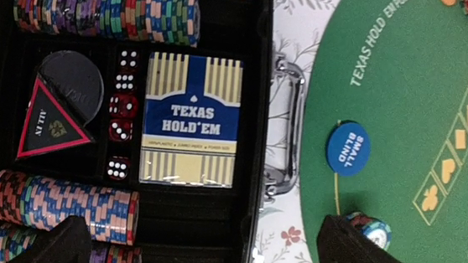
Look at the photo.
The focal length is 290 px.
Along the approach direction, how far is the case near (197,231) past the fingertips in centimetres? A rough figure will do. Just the number. 7
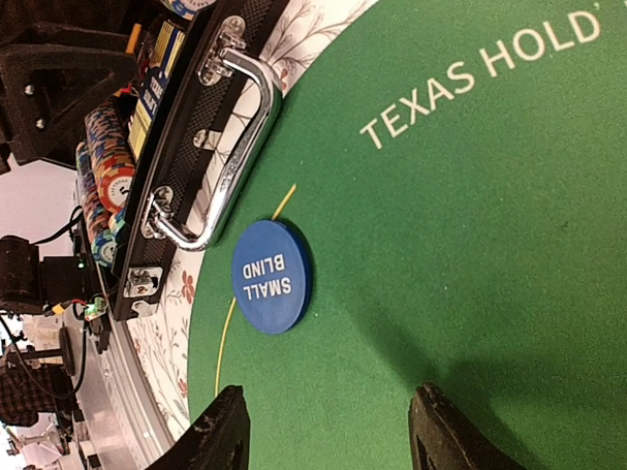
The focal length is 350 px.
Along the approach direction, how far is the blue button disc near (273,279) past the fingertips in centimetres? A rough figure will do. Just the number. 6
